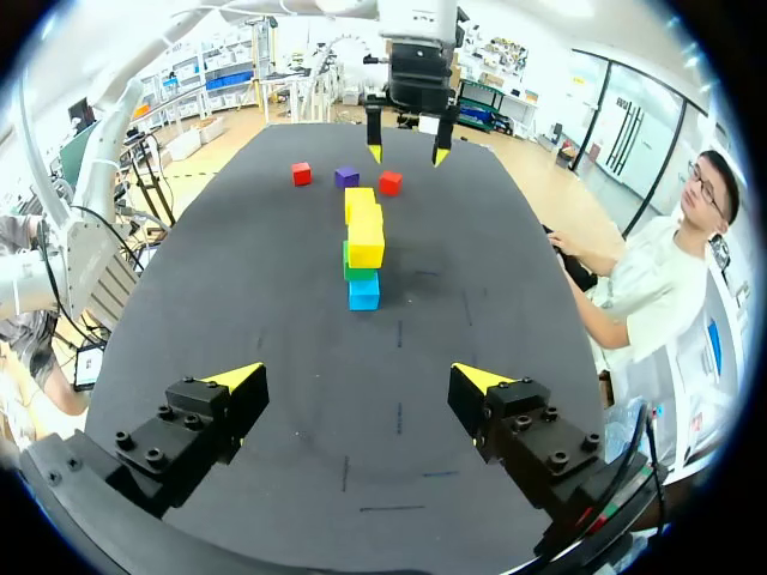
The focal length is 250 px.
1. If a person carried the yellow cube at (x=366, y=238) to the red cube at (x=302, y=170), would they be moving it farther from the camera or closer to the camera?
Farther
2. Does the yellow cube at (x=366, y=238) measure wider than 6 cm?
Nope
3. To end up at the yellow cube at (x=366, y=238), does the small purple cube at (x=348, y=176) have to move farther from the camera or closer to it?
Closer
